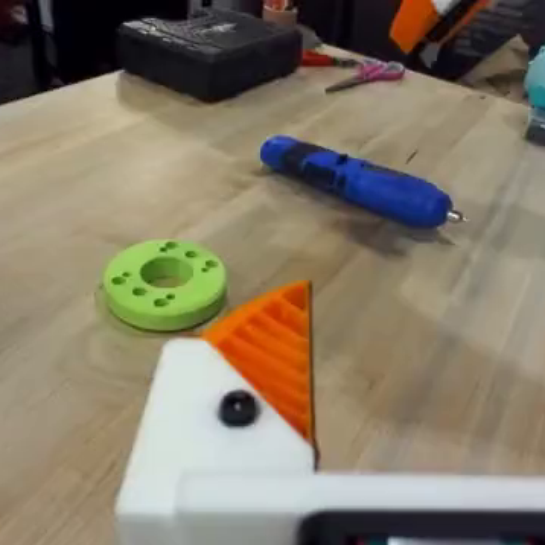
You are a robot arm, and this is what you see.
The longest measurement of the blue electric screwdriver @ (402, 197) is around 8.5 in.
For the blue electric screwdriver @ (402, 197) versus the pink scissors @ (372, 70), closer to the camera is the blue electric screwdriver.
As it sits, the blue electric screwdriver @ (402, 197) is 1.6 in tall.
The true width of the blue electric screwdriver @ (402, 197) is 1.6 in.
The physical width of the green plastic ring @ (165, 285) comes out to 3.3 in.
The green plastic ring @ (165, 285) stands 0.8 in high.
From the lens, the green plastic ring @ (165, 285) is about 16.5 in away.
